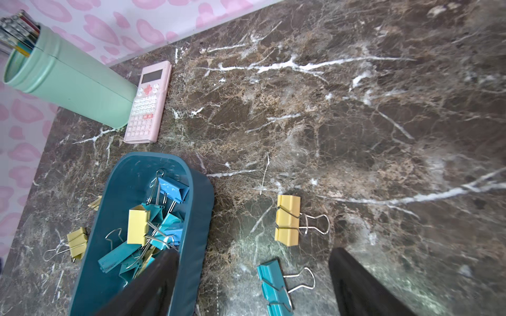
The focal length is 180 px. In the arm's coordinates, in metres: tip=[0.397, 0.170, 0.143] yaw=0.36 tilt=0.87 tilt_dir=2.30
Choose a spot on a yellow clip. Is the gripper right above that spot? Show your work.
Yellow clip: at (287, 219)
Spot straight below the gripper: (291, 241)
Gap right in the image ≈ -0.003 m
Gap up in the image ≈ 0.021 m
Image right, in the arm's axes = (cos(yaw), sin(yaw)) = (cos(0.36), sin(0.36)) = (0.936, 0.352)
Image up, in the arm's axes = (-sin(yaw), cos(yaw)) = (-0.352, 0.936)
Move = gap right × image right + gap up × image up = -0.003 × (0.936, 0.352) + 0.021 × (-0.352, 0.936) = (-0.010, 0.019) m
Goal = tip + move = (0.397, 0.170) + (-0.010, 0.019) = (0.387, 0.189) m
Length of the move = √((-0.010)² + 0.019²) = 0.021 m
Lined up (within 0.02 m)? 0.021 ≥ 0.02, so no
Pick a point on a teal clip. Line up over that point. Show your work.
Teal clip: at (273, 285)
Spot straight below the gripper: (291, 241)
Gap right in the image ≈ -0.023 m
Gap up in the image ≈ -0.041 m
Image right, in the arm's axes = (cos(yaw), sin(yaw)) = (cos(0.36), sin(0.36)) = (0.936, 0.352)
Image up, in the arm's axes = (-sin(yaw), cos(yaw)) = (-0.352, 0.936)
Move = gap right × image right + gap up × image up = -0.023 × (0.936, 0.352) + (-0.041) × (-0.352, 0.936) = (-0.007, -0.046) m
Goal = tip + move = (0.397, 0.170) + (-0.007, -0.046) = (0.390, 0.124) m
Length of the move = √((-0.007)² + (-0.046)²) = 0.047 m
Lined up before moving (within 0.02 m)? 0.047 ≥ 0.02, so no
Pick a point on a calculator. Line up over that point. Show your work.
Calculator: at (148, 104)
Spot straight below the gripper: (291, 241)
Gap right in the image ≈ -0.267 m
Gap up in the image ≈ 0.222 m
Image right, in the arm's axes = (cos(yaw), sin(yaw)) = (cos(0.36), sin(0.36)) = (0.936, 0.352)
Image up, in the arm's axes = (-sin(yaw), cos(yaw)) = (-0.352, 0.936)
Move = gap right × image right + gap up × image up = -0.267 × (0.936, 0.352) + 0.222 × (-0.352, 0.936) = (-0.328, 0.114) m
Goal = tip + move = (0.397, 0.170) + (-0.328, 0.114) = (0.069, 0.284) m
Length of the move = √((-0.328)² + 0.114²) = 0.347 m
Lined up before moving (within 0.02 m)? 0.347 ≥ 0.02, so no
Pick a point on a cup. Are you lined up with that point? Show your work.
Cup: at (71, 79)
Spot straight below the gripper: (291, 241)
Gap right in the image ≈ -0.327 m
Gap up in the image ≈ 0.224 m
Image right, in the arm's axes = (cos(yaw), sin(yaw)) = (cos(0.36), sin(0.36)) = (0.936, 0.352)
Image up, in the arm's axes = (-sin(yaw), cos(yaw)) = (-0.352, 0.936)
Move = gap right × image right + gap up × image up = -0.327 × (0.936, 0.352) + 0.224 × (-0.352, 0.936) = (-0.385, 0.095) m
Goal = tip + move = (0.397, 0.170) + (-0.385, 0.095) = (0.012, 0.265) m
Length of the move = √((-0.385)² + 0.095²) = 0.397 m
Lined up (within 0.02 m)? 0.397 ≥ 0.02, so no
